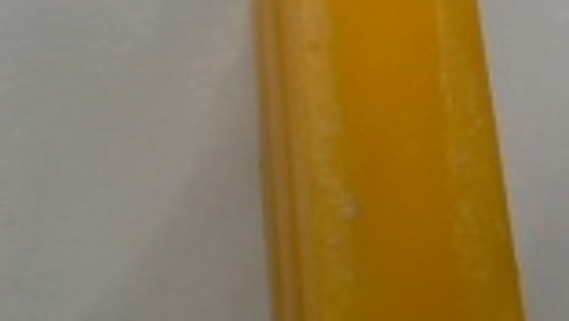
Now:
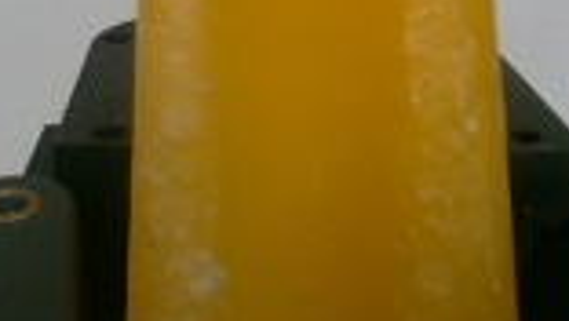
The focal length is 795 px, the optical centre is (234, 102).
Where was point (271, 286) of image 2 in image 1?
moved
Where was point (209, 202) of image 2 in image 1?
moved
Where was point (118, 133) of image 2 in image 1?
on the gripper
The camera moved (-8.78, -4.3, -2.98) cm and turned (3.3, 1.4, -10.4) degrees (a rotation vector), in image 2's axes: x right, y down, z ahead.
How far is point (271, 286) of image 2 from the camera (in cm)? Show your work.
Match in image 1: it moved, so can't triangulate
Estimated depth ~ 6.9 cm
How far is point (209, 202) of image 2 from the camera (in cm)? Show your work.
Match in image 1: it moved, so can't triangulate
Estimated depth ~ 7.1 cm
